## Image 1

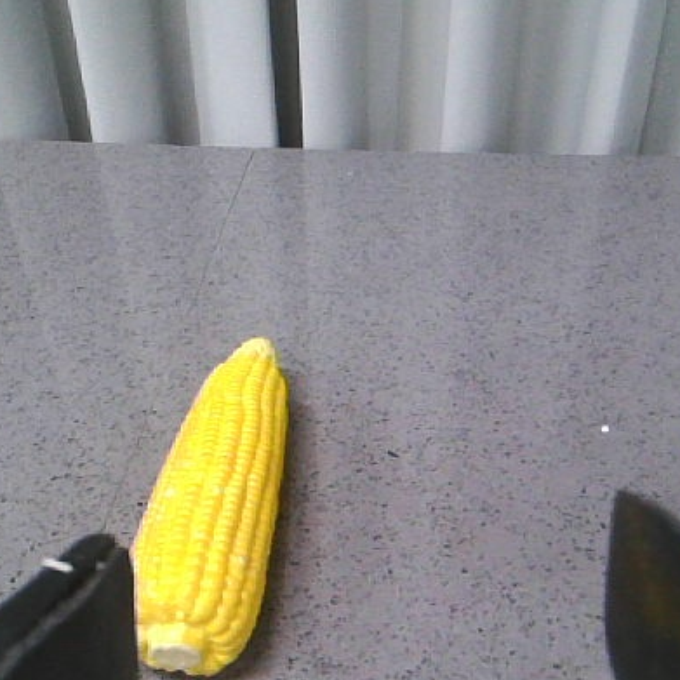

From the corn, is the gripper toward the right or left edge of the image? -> Right
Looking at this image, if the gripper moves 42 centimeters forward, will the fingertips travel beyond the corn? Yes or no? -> Yes
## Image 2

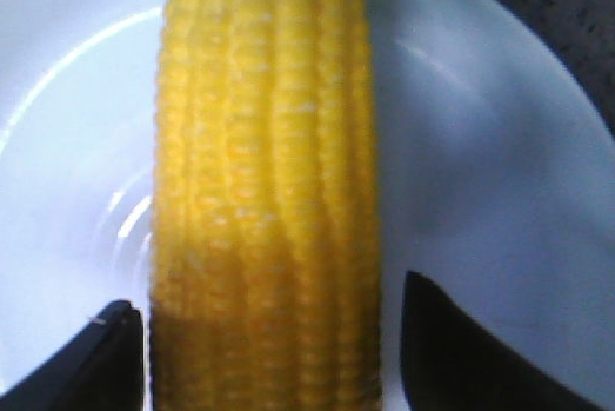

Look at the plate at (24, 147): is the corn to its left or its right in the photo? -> Right
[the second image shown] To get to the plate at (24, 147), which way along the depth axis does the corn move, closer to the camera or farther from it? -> Farther
